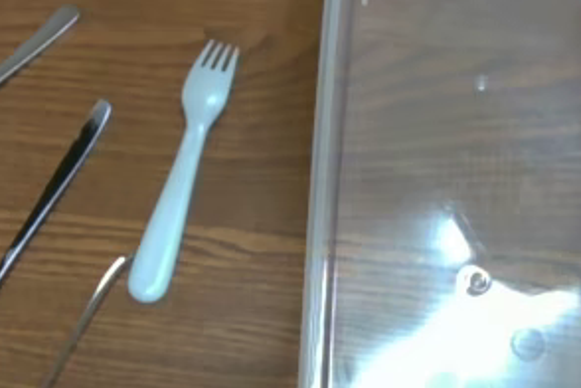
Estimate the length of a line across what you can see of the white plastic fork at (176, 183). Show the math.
Actual size ≈ 15.9 cm
Edge pixels: (140, 301), (220, 44)
Apparent size = √((220 − 140)² + (301 − 44)²) = 269 px
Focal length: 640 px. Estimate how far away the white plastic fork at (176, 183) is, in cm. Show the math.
Depth = focal length × actual size ÷ apparent size = 640 × 15.9 ÷ 269 = 37.8 cm
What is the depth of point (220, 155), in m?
0.36
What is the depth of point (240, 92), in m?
0.37
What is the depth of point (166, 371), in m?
0.34
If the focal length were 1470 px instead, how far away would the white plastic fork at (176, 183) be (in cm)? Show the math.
Depth = focal length × actual size ÷ apparent size = 1470 × 15.9 ÷ 269 = 86.9 cm
